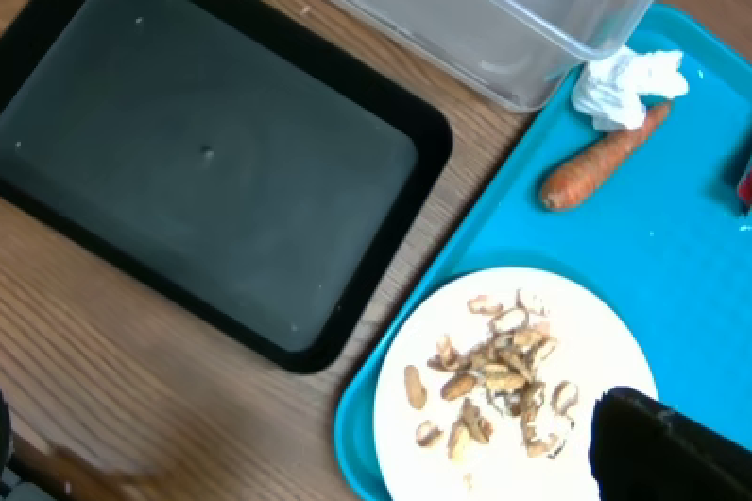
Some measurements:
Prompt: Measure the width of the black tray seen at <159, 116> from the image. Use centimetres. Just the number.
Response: 19

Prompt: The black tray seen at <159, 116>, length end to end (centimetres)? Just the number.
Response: 27

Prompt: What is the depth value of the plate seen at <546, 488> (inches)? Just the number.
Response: 15

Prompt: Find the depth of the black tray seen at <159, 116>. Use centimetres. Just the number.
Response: 40

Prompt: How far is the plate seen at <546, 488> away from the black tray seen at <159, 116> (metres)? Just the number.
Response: 0.34

